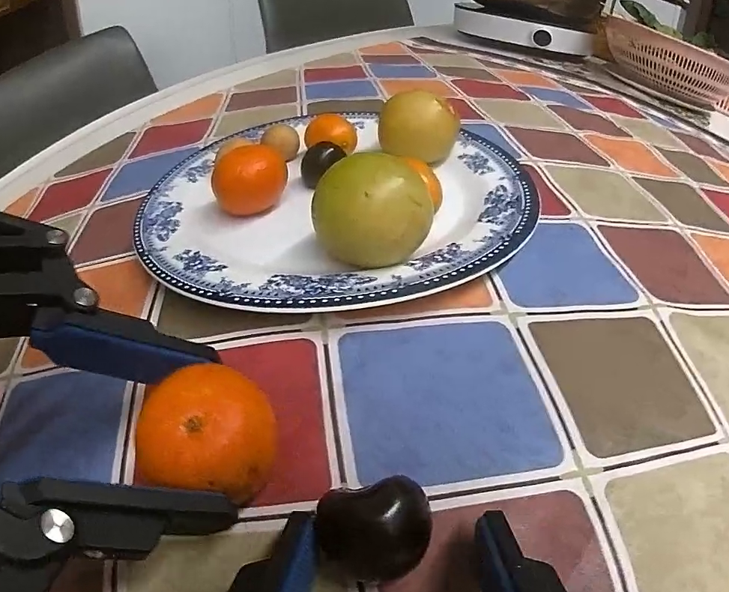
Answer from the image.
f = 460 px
the surface at [272, 335] → the surface at [653, 445] length - 15 cm
more remote of the surface at [653, 445] and the surface at [717, 324] - the surface at [717, 324]
depth reading for the surface at [220, 278] - 19 cm
the surface at [336, 519] vs the surface at [715, 256] closest - the surface at [336, 519]
distance camera to the surface at [712, 485] - 12 cm
range to the surface at [272, 335] - 18 cm
